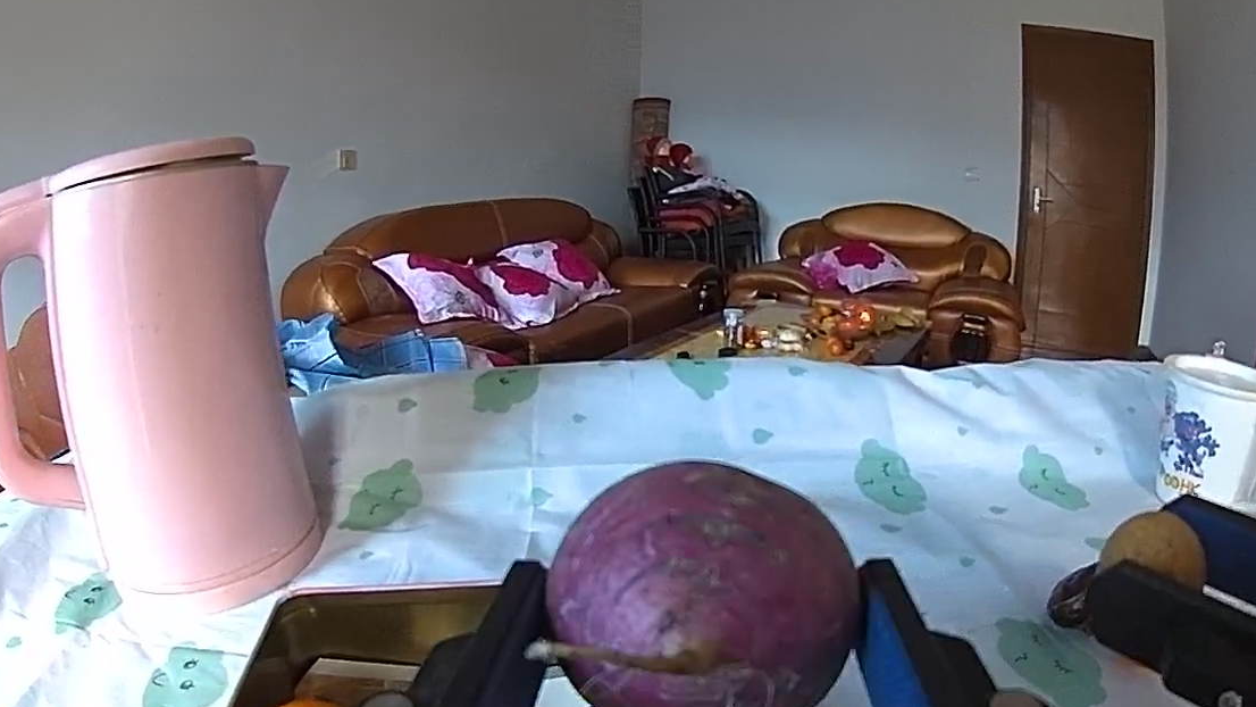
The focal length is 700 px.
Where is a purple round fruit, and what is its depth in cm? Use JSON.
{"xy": [705, 593], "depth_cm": 9.3}
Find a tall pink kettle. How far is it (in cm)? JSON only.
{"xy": [187, 465], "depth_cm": 26.7}
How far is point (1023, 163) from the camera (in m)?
3.78
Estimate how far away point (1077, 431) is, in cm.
46.4
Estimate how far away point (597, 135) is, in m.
4.19
